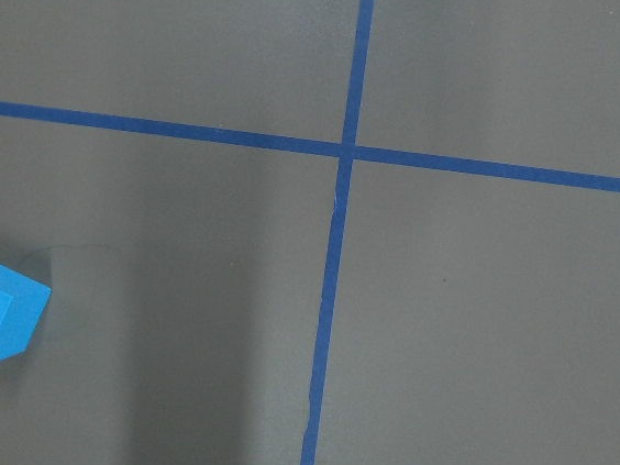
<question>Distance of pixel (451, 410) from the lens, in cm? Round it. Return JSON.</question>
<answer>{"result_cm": 37}</answer>
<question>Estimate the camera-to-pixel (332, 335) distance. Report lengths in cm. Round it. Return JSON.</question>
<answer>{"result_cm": 37}</answer>
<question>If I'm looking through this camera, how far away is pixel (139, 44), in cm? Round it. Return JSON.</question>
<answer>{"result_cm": 37}</answer>
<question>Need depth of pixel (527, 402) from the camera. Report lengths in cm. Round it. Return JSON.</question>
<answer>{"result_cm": 37}</answer>
